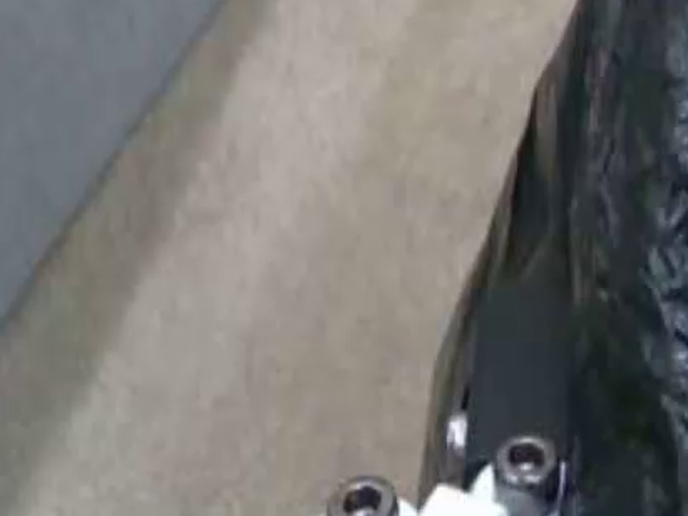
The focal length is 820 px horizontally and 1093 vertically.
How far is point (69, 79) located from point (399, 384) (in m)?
0.244

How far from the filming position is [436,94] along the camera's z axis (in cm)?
58.7

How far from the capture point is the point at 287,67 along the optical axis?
2.043 ft

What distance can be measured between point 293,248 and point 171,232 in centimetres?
8.4

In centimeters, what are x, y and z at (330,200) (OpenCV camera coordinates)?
(-0.6, -2.9, 56.8)

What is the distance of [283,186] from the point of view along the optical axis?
58.0 centimetres

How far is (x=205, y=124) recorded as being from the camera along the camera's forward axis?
61.4 cm

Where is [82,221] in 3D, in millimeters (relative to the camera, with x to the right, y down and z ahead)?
(-169, -18, 597)

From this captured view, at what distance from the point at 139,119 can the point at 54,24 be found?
0.107 metres

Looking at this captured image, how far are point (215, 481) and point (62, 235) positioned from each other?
17.8 centimetres

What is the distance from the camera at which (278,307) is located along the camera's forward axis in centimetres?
54.3

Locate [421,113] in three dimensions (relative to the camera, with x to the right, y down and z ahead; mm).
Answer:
(56, -77, 583)

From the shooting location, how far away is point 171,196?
59.5 cm

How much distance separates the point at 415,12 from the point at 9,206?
0.287 metres

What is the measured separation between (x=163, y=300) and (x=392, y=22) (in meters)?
0.222

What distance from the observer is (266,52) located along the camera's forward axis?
0.632 meters

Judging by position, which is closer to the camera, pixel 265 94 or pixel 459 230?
pixel 459 230

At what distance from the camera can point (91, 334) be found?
1.845 ft

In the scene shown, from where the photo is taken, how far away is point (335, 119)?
23.41 inches
